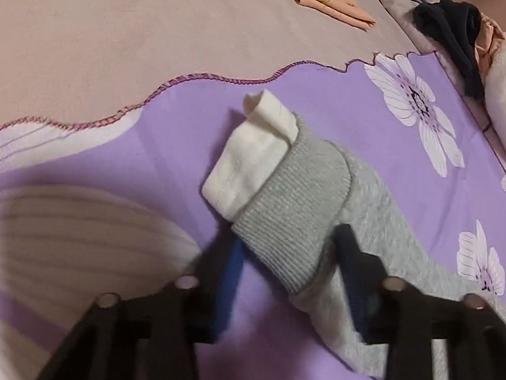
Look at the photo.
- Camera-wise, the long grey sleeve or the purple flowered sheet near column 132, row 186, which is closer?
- the purple flowered sheet
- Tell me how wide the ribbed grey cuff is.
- 3.6 cm
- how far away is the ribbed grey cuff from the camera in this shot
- 11.0 cm
